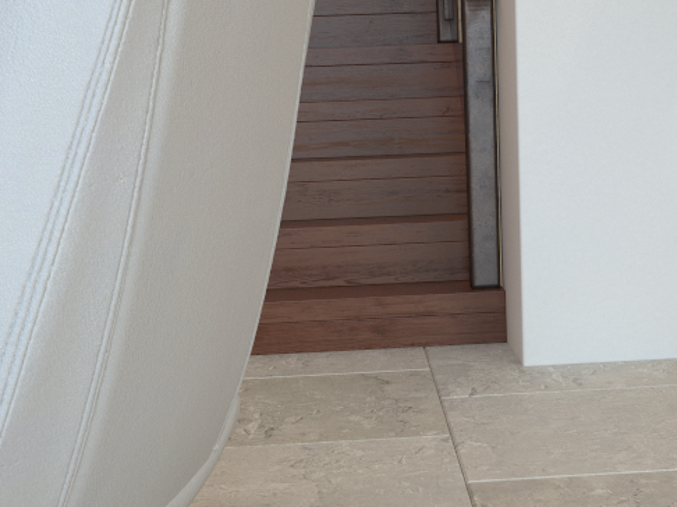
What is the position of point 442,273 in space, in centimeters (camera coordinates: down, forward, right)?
(7, 389, 33)

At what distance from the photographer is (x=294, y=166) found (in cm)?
411

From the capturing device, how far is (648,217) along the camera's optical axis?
10.7 feet

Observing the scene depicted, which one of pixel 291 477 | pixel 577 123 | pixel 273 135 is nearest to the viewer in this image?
pixel 273 135

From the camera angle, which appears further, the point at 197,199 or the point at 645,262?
the point at 645,262

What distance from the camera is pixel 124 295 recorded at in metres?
1.11

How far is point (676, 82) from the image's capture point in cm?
322

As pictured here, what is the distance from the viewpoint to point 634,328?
3.30 metres

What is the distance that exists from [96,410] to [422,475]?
1.34 meters

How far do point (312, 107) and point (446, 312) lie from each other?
3.41ft

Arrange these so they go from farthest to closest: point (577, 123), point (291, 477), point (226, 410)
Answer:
point (577, 123), point (291, 477), point (226, 410)

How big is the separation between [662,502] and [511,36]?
1553 mm

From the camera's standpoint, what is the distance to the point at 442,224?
12.7ft

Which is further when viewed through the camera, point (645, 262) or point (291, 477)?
point (645, 262)

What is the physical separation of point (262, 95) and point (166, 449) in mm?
383

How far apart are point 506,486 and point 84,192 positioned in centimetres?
142

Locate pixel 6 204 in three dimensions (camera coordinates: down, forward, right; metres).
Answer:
(-0.04, 1.02, -0.27)

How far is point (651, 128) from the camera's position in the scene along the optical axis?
323 cm

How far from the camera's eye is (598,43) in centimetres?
321

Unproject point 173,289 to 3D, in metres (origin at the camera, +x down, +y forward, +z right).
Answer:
(0.04, 1.19, -0.16)

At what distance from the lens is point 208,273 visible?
1256mm

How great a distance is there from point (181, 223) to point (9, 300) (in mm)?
198

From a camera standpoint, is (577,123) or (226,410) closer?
(226,410)
